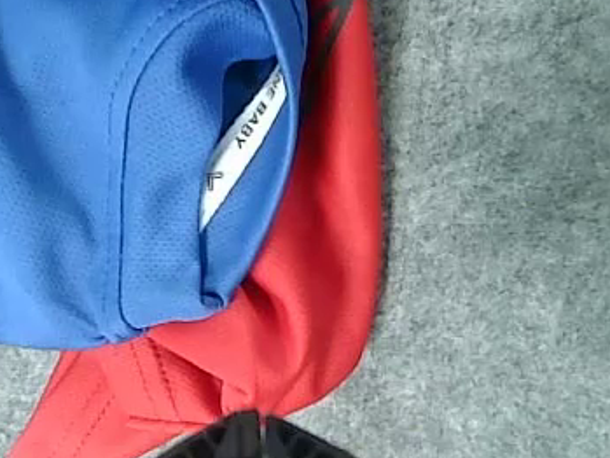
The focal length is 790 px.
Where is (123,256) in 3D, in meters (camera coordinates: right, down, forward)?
(-0.043, 0.006, 0.188)

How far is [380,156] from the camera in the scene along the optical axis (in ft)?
0.725

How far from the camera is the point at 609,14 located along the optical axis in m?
0.208

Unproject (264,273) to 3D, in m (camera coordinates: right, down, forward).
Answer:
(-0.010, 0.011, 0.190)

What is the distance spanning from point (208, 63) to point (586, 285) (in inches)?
4.52

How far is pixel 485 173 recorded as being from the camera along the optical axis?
21.6 cm

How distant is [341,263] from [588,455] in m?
0.087

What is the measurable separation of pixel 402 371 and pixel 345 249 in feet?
0.137

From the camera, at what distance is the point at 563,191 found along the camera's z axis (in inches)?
8.37

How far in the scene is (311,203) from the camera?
0.208 m

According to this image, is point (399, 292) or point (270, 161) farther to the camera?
point (399, 292)

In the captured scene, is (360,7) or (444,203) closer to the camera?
(360,7)

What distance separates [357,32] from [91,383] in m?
0.126

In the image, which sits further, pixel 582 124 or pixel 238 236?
pixel 582 124

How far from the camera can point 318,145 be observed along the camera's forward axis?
206 mm

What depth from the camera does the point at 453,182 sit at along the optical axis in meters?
0.218

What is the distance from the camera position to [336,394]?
22.7 centimetres
